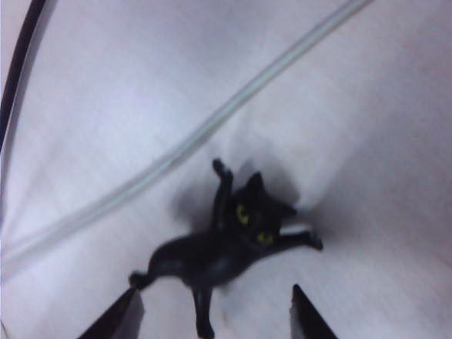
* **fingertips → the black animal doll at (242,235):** 1.7 centimeters
